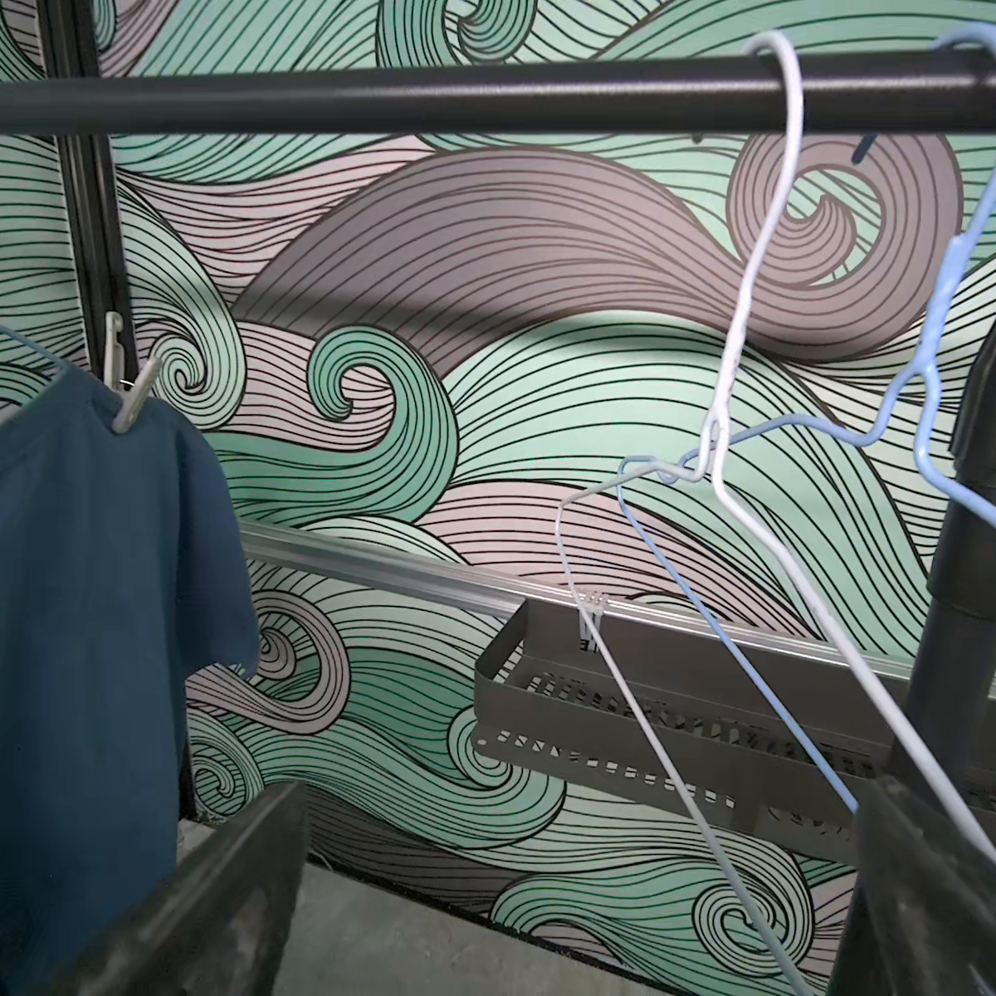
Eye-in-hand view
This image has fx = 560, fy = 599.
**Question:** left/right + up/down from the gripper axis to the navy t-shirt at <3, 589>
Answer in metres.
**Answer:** The sideways and vertical offset from the gripper's axis to the navy t-shirt at <3, 589> is 0.333m left and 0.105m down.

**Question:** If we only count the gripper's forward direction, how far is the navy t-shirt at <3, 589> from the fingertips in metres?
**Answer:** Moving straight along its axis, the tool tip reaches the level of the navy t-shirt at <3, 589> after 0.203m.

